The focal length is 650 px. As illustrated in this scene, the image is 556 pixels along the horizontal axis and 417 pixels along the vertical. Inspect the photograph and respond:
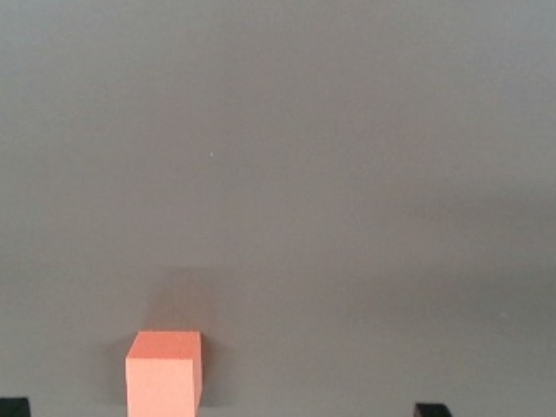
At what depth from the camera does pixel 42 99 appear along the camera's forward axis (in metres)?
0.576

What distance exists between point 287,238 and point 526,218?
22.4 cm

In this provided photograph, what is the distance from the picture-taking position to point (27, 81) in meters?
0.572

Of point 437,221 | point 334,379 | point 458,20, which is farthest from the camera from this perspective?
point 334,379

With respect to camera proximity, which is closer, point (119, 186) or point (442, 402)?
point (119, 186)

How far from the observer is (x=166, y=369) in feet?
1.914

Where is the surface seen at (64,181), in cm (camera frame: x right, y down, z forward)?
(-19.7, -2.5, 59.5)

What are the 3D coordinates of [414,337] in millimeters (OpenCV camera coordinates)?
(132, 125, 637)

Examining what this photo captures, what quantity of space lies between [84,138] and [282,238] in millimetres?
204

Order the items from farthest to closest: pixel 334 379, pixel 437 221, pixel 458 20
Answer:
pixel 334 379
pixel 437 221
pixel 458 20

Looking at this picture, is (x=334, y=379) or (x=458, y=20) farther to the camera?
(x=334, y=379)

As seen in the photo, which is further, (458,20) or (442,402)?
(442,402)

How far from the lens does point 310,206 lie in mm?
603

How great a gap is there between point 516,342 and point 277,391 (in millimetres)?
239

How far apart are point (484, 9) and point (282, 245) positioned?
0.913 feet

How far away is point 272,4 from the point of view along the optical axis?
21.92 inches

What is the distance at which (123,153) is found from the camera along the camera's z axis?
589 mm

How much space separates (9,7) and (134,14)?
0.110 meters

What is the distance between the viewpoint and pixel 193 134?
23.04 inches

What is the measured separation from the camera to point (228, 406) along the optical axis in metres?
0.655

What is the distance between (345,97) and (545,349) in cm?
31.7

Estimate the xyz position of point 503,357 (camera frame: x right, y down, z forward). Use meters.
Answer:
(0.221, 0.146, 0.643)

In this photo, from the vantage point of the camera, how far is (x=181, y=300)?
0.626m
